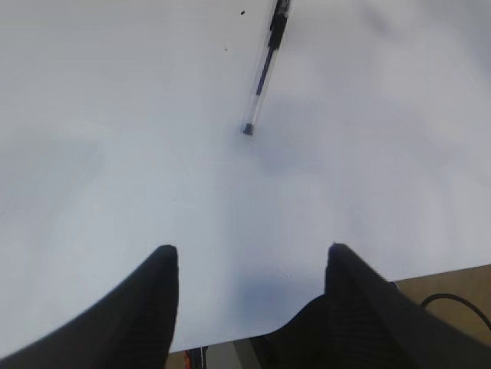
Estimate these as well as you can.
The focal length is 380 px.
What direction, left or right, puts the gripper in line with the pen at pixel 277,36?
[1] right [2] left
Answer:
1
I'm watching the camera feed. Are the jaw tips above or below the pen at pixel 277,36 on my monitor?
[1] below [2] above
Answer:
1
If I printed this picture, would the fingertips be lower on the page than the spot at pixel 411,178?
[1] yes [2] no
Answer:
1
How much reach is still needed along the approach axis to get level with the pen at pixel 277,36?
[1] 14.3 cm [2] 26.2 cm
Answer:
2
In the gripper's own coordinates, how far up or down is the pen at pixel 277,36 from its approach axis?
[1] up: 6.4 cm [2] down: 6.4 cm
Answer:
1
